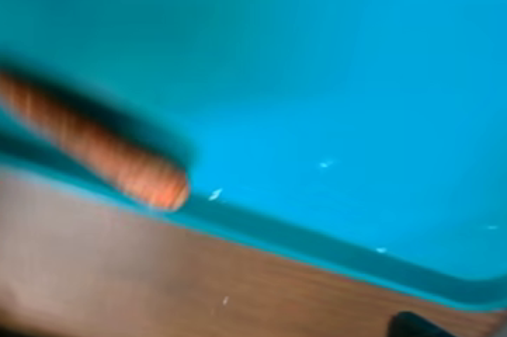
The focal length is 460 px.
Input: State the lateral offset of the large teal tray seen at (x=371, y=63) with respect to the gripper tips.
Output: Right by 9.3 cm.
Input: Estimate how far the carrot seen at (x=139, y=173) sits to the left or right of the gripper tips.
Output: Left by 2.3 cm.
Input: Moving forward 38 cm along where it's aimed, does the hand stay short of the large teal tray seen at (x=371, y=63)?
Output: No.
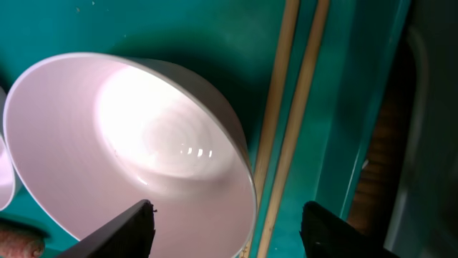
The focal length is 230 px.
Input: State the lateral offset of the teal tray seen at (x=213, y=36) with respect to the gripper tips.
Output: Left by 0.7 cm.
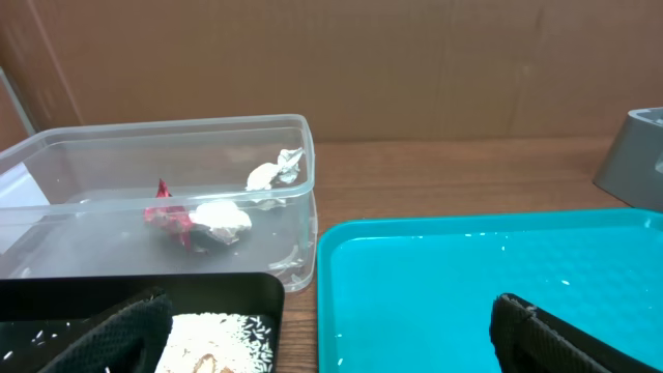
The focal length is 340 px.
Input: State the lateral offset of the teal tray seen at (x=415, y=274) with respect to the gripper tips.
Output: Right by 8.1 cm.
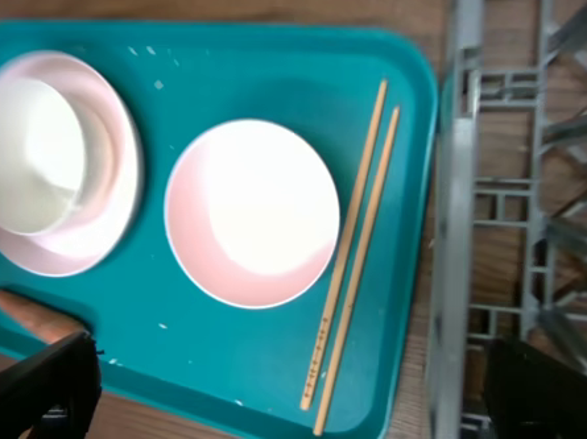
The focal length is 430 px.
Input: State the lateral offset of the teal tray seen at (x=213, y=368) with respect to the gripper tips.
Output: Left by 6.3 cm.
